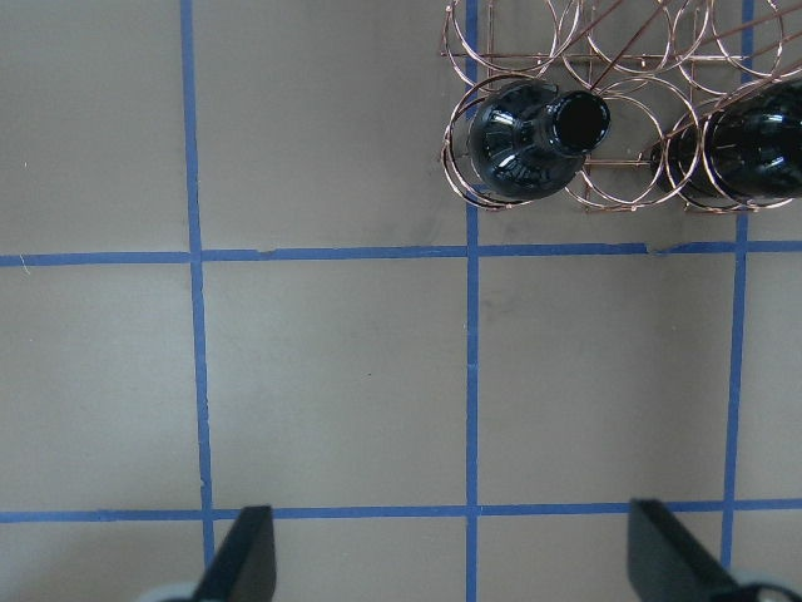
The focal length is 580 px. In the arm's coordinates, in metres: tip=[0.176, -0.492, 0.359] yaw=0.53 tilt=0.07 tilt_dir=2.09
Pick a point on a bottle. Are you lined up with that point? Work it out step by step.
Bottle: at (528, 159)
Spot straight below the gripper: (418, 348)
Offset right in the picture ≈ 0.061 m
Offset up in the picture ≈ 0.130 m
Picture right, in the arm's axes = (cos(yaw), sin(yaw)) = (cos(0.53), sin(0.53)) = (0.863, 0.506)
Picture up, in the arm's axes = (-sin(yaw), cos(yaw)) = (-0.506, 0.863)
Move = offset right × picture right + offset up × picture up = 0.061 × (0.863, 0.506) + 0.130 × (-0.506, 0.863) = (-0.013, 0.143) m
Target = tip + move = (0.176, -0.492) + (-0.013, 0.143) = (0.163, -0.349) m
Distance to move = √((-0.013)² + 0.143²) = 0.144 m
Lined up (within 0.02 m)? 0.144 ≥ 0.02, so no
